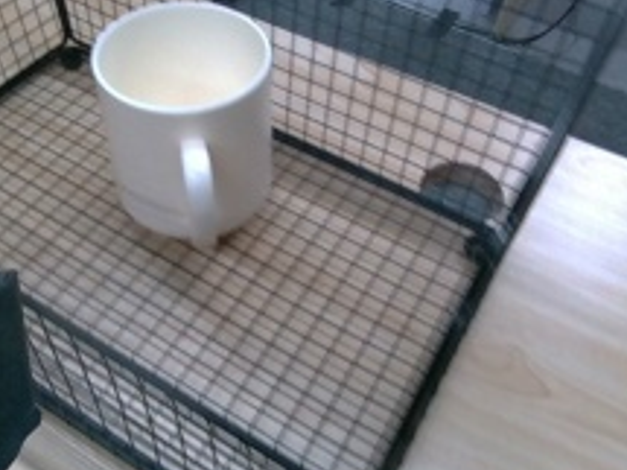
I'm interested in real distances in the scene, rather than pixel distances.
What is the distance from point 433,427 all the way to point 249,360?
0.089 m

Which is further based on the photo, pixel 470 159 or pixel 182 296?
pixel 470 159

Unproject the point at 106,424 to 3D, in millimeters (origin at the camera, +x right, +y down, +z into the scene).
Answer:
(-90, 83, 270)

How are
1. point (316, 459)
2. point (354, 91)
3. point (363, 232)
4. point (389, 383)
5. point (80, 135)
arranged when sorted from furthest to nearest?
point (354, 91), point (80, 135), point (363, 232), point (389, 383), point (316, 459)

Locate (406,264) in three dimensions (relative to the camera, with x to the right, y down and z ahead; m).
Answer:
(0.049, 0.016, 0.339)

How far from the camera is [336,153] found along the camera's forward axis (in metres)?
0.390

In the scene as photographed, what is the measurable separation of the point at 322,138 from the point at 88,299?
0.562ft

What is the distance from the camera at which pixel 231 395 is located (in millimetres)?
285

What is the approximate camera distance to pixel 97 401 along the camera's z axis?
0.868ft

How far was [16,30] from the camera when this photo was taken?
451mm

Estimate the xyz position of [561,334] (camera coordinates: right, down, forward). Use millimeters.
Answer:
(123, 50, 320)

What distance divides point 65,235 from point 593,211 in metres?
0.297

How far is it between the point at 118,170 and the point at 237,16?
95mm

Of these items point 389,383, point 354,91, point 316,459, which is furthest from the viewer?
point 354,91

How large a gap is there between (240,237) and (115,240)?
0.220ft

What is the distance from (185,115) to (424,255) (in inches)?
5.97

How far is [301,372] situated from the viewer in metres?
0.296

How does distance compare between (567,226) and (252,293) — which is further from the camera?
(567,226)

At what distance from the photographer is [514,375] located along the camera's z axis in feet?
0.997

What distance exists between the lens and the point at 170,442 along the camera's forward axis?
0.872ft

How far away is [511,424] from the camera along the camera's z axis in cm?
28.8

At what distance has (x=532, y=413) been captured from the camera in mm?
293

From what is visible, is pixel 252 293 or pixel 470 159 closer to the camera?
pixel 252 293
